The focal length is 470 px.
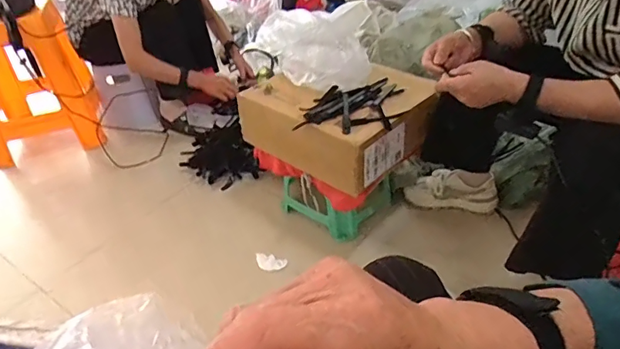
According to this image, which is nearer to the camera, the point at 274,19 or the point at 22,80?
the point at 22,80

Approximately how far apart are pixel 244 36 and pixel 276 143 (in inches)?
57.39

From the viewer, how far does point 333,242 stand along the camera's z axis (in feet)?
4.094

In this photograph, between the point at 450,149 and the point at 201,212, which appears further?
the point at 201,212

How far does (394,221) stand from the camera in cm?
129.5

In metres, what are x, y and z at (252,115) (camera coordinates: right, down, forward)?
(-0.141, -0.145, 1.159)

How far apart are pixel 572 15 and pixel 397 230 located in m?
0.661

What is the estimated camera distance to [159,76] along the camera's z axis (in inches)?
61.25

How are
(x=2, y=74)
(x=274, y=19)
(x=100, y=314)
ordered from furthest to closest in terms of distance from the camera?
(x=274, y=19) > (x=2, y=74) > (x=100, y=314)

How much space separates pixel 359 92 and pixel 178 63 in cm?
88.4

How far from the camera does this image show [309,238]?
1255 millimetres

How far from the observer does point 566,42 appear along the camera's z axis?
2.985 ft

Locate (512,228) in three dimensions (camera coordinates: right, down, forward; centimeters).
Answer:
(53.9, 14.4, 124.0)

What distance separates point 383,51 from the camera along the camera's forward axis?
1.574 m

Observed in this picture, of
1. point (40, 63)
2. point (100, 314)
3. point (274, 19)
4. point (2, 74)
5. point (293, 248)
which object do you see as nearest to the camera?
point (100, 314)

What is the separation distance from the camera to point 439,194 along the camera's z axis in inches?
50.33

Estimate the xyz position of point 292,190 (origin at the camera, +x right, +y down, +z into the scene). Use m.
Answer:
(-0.050, 0.045, 1.326)

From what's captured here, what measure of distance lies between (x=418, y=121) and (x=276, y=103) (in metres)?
0.375

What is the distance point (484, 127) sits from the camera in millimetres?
1189

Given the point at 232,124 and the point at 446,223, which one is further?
the point at 232,124

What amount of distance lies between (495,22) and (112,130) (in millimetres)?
1442

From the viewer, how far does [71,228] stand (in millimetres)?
1422

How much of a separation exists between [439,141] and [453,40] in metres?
0.465
